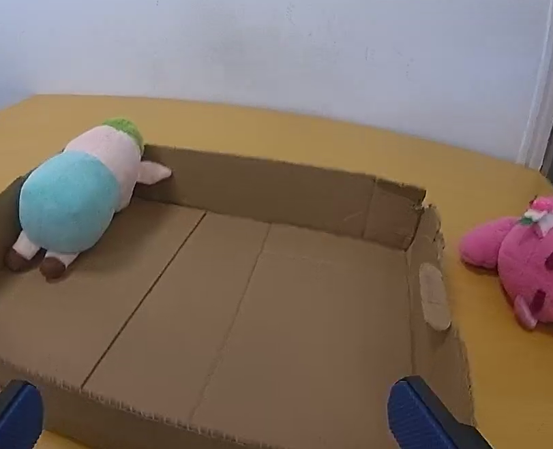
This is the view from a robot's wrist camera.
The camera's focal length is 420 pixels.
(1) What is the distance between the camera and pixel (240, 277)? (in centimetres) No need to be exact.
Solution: Estimated at 42 cm.
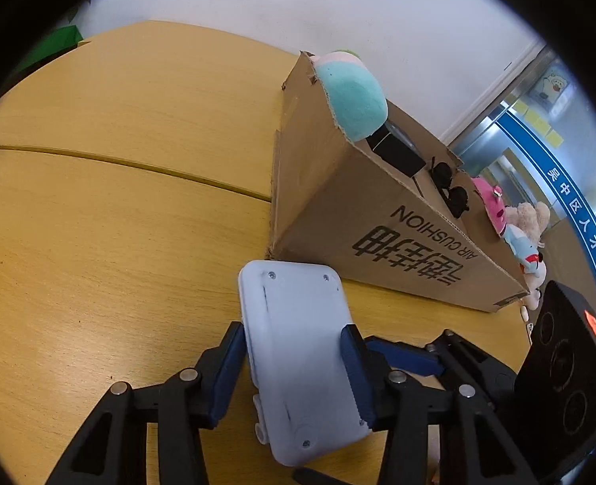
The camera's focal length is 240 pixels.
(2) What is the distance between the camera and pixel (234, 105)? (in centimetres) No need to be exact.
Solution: Estimated at 24 cm.
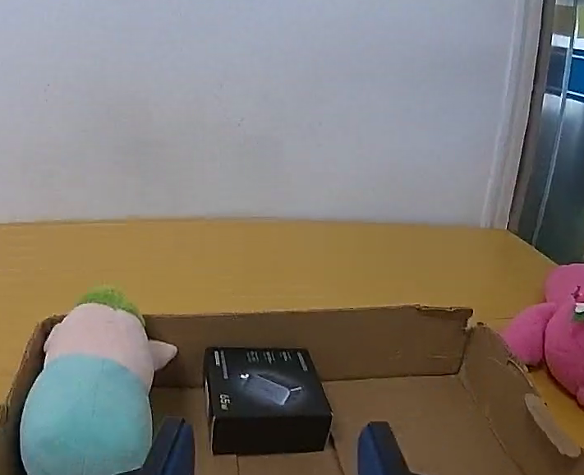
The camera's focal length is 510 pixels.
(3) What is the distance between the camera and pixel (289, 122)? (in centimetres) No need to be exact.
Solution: Estimated at 90 cm.
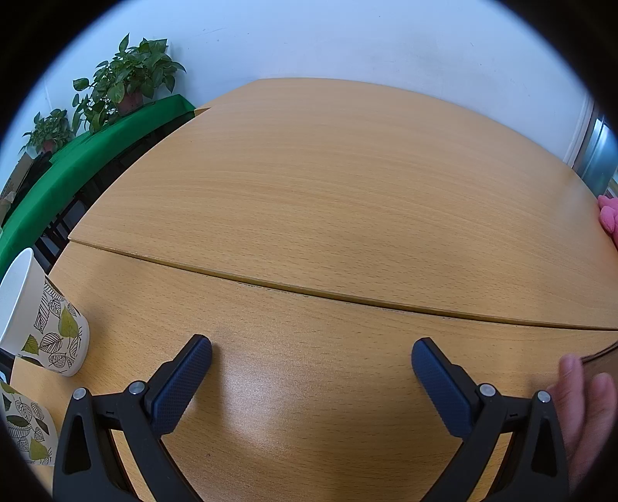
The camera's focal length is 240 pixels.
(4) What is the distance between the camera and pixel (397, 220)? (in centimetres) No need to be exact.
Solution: Estimated at 16 cm.
